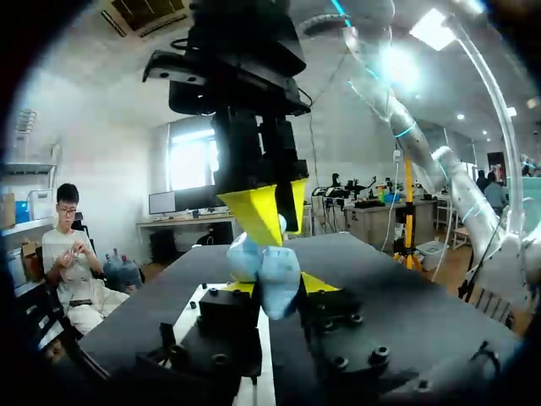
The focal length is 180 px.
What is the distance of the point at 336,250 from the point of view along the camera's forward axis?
541mm

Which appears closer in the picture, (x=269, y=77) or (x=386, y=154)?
(x=269, y=77)

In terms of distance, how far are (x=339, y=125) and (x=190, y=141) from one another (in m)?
2.60

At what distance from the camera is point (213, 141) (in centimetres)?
277.5

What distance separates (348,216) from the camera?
1768mm

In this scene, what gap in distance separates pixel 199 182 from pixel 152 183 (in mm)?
912

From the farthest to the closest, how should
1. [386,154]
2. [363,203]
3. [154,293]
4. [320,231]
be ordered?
[386,154] > [320,231] > [363,203] > [154,293]

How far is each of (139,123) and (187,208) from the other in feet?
5.88

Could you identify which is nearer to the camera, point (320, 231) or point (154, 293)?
point (154, 293)

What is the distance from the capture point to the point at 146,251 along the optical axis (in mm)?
2210

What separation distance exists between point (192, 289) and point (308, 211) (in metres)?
2.20

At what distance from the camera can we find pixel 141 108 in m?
1.83

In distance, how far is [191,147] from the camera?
2772 millimetres

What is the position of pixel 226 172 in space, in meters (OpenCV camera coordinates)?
(-0.025, -0.016, 0.080)

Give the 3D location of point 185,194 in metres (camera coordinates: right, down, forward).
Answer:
(-1.395, -0.193, 2.415)

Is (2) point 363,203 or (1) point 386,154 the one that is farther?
(1) point 386,154

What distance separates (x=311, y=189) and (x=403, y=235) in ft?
5.29

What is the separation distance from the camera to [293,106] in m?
0.11

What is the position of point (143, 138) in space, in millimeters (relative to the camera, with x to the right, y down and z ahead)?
(-2328, -1182, 2241)

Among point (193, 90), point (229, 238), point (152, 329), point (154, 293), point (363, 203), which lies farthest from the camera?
point (229, 238)

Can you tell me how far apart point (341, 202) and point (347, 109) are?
1.88 metres

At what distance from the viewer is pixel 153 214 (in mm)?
2328

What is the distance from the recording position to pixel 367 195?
255.1cm
